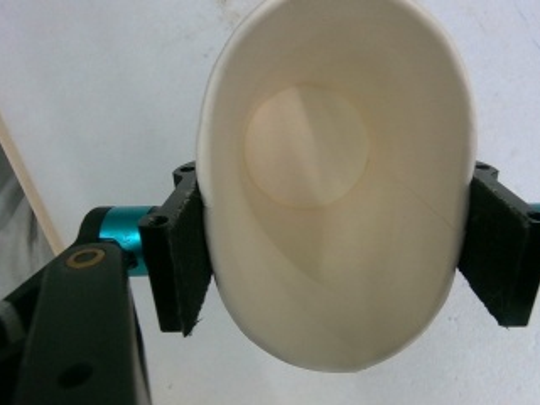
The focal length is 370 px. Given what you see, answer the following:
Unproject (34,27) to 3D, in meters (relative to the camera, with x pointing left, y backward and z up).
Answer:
(0.134, -0.221, 0.100)

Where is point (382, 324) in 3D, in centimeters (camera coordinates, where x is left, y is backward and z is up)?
(-3.0, -9.5, -3.3)

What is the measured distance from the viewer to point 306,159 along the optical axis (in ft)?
0.499

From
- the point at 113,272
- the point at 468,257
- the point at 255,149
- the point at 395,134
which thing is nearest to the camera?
the point at 113,272

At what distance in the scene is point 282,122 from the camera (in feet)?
0.481

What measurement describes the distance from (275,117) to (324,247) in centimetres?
5.5

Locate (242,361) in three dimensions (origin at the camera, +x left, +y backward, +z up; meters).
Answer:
(0.015, -0.207, -0.089)

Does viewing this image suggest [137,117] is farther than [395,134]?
Yes

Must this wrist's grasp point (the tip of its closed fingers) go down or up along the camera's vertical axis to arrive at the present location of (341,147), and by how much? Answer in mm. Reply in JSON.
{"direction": "up", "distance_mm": 29}

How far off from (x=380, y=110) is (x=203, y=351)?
163mm

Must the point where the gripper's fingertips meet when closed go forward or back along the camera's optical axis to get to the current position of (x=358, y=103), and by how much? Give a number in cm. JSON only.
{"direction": "forward", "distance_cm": 2.0}

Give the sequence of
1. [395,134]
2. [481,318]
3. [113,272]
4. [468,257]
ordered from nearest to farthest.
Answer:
[113,272] < [468,257] < [395,134] < [481,318]

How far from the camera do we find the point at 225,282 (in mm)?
91

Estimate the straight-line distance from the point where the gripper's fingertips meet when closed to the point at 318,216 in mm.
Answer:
40

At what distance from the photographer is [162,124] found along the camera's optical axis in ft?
0.704

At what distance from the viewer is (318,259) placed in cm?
12.3

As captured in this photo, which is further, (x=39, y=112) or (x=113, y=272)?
(x=39, y=112)

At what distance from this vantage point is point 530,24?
0.668ft

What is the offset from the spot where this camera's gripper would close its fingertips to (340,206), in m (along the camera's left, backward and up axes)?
(-0.011, -0.040, 0.005)

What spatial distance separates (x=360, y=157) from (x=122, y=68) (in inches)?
5.96

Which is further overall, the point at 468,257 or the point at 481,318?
the point at 481,318

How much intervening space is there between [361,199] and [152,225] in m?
0.090

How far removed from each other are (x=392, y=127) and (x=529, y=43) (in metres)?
0.159

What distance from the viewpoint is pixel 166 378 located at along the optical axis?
209mm

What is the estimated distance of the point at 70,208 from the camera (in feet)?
0.708

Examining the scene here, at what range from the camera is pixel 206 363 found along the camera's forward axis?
20.9 centimetres

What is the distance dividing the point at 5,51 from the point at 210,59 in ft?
0.381
